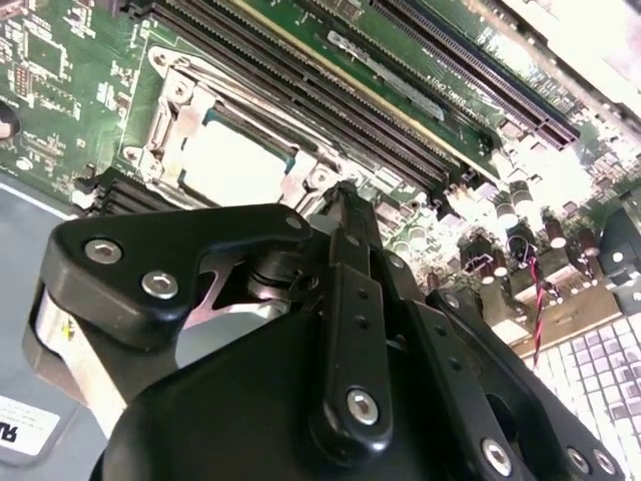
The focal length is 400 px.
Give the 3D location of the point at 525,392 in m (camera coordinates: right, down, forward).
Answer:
(0.049, 0.037, 0.093)

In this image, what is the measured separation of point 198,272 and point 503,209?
142 mm

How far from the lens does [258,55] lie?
0.150m

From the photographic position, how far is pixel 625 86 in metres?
0.073

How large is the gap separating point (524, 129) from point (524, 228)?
0.051m

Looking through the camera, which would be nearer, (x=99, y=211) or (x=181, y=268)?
(x=181, y=268)

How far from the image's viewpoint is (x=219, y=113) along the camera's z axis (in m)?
0.168

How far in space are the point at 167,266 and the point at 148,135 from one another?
12.3 cm

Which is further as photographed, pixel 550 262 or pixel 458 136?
pixel 550 262

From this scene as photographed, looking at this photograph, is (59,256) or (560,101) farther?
(560,101)

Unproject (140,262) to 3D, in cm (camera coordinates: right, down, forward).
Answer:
(-3.5, 0.5, 7.7)

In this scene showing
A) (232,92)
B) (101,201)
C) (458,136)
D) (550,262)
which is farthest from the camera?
(101,201)

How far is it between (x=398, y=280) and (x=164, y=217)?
0.066 meters

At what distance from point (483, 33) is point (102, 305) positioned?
13.9 cm

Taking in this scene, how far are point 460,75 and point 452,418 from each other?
0.121 meters

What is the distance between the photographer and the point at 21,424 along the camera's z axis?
168mm

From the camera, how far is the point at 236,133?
16.9cm

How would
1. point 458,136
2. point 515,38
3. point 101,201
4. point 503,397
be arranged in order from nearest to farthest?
point 515,38, point 503,397, point 458,136, point 101,201

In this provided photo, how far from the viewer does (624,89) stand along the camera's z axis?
7.4 cm

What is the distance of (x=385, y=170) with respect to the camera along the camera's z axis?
7.02 inches

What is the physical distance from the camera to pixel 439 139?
5.04 inches

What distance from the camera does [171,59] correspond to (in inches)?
6.23

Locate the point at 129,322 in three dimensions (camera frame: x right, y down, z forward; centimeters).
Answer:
(-3.4, 1.5, 7.0)
